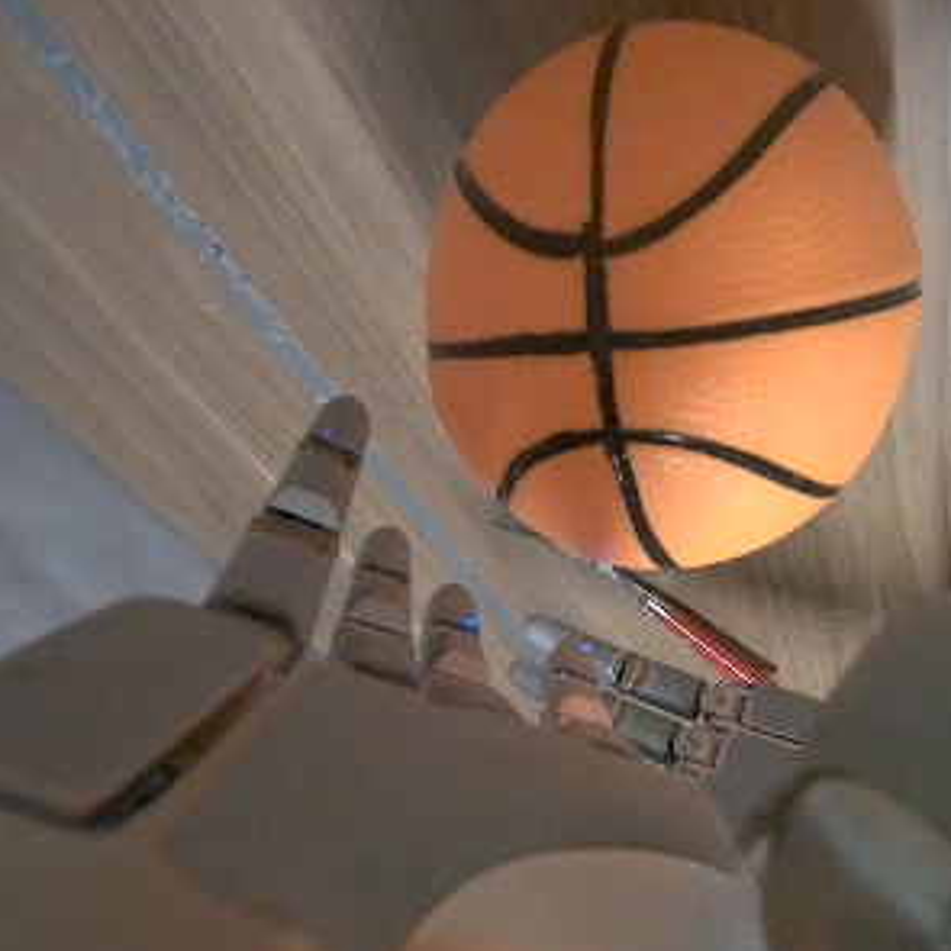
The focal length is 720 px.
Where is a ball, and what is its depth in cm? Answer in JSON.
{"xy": [678, 294], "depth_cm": 12.2}
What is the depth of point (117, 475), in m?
0.52
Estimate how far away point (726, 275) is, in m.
0.12
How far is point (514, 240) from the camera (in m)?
0.13
